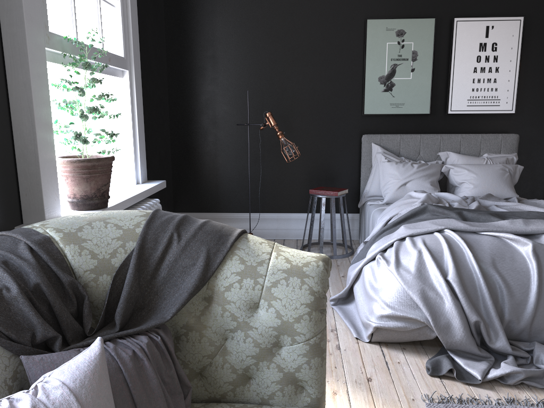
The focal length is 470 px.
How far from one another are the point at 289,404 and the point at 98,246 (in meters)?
0.92

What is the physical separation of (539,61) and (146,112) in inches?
174

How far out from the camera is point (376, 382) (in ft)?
8.88

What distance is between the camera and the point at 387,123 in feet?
18.4

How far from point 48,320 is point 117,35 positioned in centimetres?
301

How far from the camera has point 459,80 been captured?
17.8 ft

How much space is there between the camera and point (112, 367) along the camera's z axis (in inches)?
56.3

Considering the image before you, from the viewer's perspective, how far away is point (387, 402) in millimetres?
2520

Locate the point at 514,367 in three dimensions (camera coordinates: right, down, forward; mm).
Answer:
(1366, 867, 2653)

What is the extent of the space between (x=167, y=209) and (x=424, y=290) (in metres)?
3.49

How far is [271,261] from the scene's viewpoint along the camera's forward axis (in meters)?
1.85

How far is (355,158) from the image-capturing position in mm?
5701

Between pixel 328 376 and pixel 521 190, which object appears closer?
pixel 328 376

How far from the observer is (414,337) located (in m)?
3.05

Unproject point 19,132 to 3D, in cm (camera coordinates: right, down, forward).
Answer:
(-138, -44, 257)

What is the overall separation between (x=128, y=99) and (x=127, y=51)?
396 mm

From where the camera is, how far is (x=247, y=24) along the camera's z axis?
5.46 meters

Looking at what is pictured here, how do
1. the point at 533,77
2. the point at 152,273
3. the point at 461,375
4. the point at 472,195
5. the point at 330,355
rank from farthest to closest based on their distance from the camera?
the point at 533,77 → the point at 472,195 → the point at 330,355 → the point at 461,375 → the point at 152,273

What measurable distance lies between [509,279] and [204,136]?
3.84 m

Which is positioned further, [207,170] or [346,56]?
[207,170]

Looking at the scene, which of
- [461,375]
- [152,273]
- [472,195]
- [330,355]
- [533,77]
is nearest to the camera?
[152,273]

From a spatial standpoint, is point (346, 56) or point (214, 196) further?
point (214, 196)

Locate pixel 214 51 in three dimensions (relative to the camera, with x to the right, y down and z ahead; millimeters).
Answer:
(-672, -1902, 5542)
